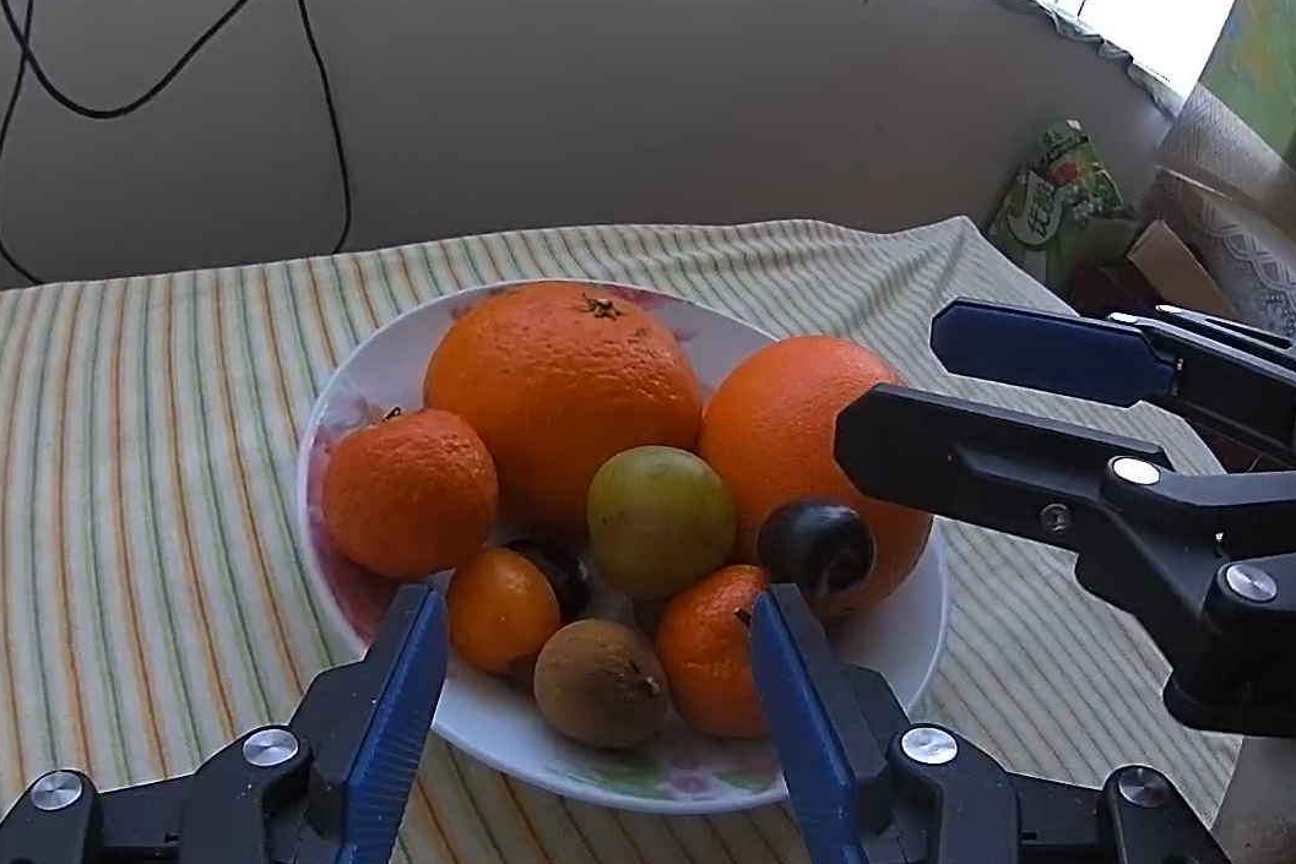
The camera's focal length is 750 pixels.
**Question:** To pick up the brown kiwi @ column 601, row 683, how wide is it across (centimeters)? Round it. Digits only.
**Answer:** 3

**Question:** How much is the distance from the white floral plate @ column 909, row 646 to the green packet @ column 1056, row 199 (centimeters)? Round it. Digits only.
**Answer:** 79

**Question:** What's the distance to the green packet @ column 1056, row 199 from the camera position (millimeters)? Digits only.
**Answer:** 742

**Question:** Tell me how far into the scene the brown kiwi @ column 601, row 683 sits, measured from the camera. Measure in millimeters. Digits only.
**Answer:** 139

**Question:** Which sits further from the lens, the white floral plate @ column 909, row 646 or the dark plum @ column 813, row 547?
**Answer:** white floral plate

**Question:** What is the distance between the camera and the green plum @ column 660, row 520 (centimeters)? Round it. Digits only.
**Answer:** 16

